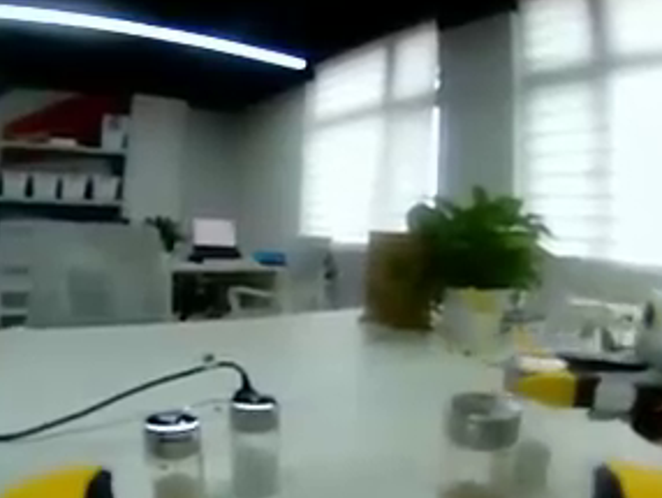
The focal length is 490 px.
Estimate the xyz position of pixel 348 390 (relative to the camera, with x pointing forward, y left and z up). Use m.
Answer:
(0.728, -0.026, -0.219)

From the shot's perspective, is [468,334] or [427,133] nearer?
[468,334]

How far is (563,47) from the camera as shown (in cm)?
248.5

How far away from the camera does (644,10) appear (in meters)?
2.037

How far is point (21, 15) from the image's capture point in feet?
8.913

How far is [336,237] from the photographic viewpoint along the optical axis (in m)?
4.222

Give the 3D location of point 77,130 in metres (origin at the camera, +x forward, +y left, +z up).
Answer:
(4.596, 2.740, 1.275)

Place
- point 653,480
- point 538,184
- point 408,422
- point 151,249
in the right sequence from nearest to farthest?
point 653,480, point 408,422, point 151,249, point 538,184

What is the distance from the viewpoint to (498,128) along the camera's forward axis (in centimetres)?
289.1

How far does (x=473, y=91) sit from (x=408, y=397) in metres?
2.797

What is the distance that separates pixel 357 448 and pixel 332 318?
894mm

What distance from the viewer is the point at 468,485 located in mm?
298

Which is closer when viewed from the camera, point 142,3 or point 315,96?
point 142,3

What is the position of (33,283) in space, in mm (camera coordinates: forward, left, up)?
(1317, 942, -104)

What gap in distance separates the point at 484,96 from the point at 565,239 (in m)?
1.105

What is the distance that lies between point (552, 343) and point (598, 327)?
201 millimetres

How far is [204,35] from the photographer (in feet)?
11.931

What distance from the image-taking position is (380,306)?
1294 millimetres

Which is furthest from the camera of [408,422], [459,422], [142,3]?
[142,3]

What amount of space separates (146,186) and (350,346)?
4.536 m

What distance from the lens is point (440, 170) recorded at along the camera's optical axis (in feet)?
10.732

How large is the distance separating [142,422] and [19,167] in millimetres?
4877

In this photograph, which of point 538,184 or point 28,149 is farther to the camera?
point 28,149
